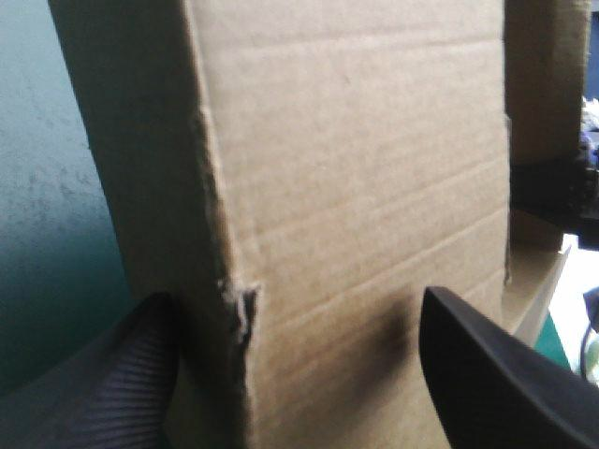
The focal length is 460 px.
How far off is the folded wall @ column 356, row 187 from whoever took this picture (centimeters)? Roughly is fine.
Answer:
roughly 11 centimeters
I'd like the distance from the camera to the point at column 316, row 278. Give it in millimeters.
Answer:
roughly 106 millimeters
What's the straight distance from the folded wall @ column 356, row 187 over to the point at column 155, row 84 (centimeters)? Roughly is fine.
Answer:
roughly 5 centimeters
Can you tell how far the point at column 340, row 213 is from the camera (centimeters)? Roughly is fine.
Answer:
roughly 11 centimeters
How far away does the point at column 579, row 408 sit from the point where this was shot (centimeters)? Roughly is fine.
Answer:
roughly 7 centimeters
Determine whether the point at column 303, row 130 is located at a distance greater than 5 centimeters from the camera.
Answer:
yep
